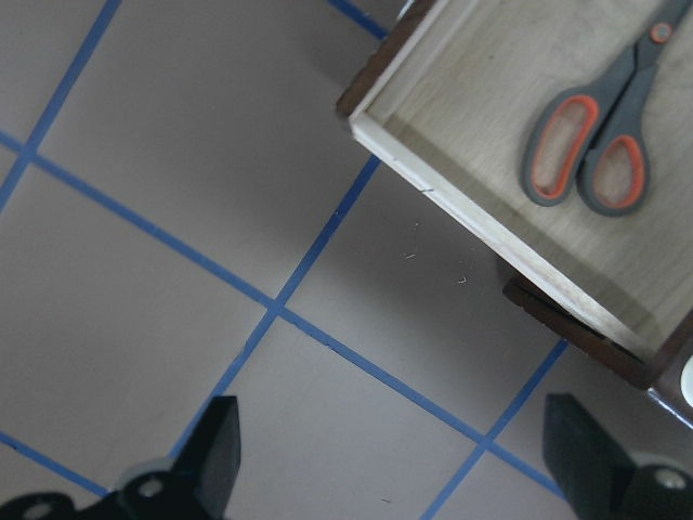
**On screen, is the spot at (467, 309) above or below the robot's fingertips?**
The spot at (467, 309) appears above the robot's fingertips in the photo.

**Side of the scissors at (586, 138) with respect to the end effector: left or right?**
I'm going with right.

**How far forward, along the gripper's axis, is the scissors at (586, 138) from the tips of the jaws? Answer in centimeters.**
15.1 cm more.

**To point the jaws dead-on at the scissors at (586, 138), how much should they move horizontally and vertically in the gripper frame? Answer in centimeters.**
The gripper should go 12.9 cm right and 11.6 cm up.

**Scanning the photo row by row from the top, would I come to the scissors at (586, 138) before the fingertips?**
Yes.

